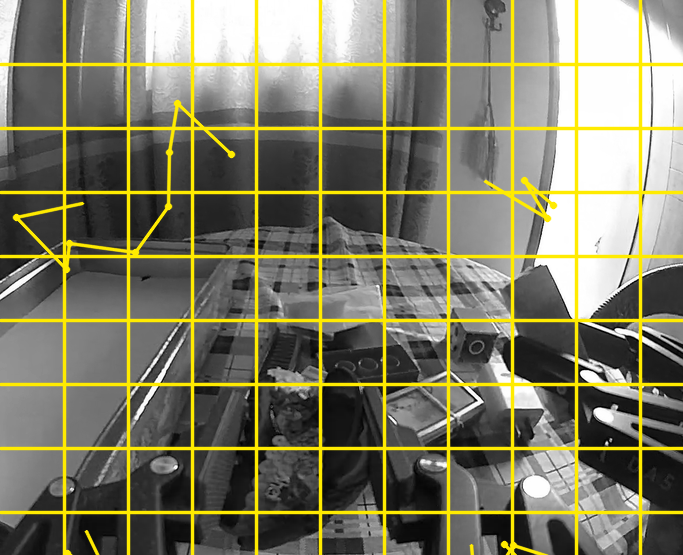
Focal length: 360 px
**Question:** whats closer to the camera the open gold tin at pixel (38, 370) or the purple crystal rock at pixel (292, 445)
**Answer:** The purple crystal rock

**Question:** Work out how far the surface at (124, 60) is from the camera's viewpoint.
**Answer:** Approx. 516 millimetres

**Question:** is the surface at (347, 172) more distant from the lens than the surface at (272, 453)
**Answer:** Yes

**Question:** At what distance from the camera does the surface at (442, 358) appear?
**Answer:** Approx. 269 millimetres

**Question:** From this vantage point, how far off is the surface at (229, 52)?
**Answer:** Approx. 576 millimetres

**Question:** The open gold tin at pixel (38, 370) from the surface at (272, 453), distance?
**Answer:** Approx. 205 millimetres

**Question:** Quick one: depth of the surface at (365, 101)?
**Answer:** Approx. 704 millimetres

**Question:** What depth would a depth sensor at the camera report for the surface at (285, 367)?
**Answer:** Approx. 220 millimetres

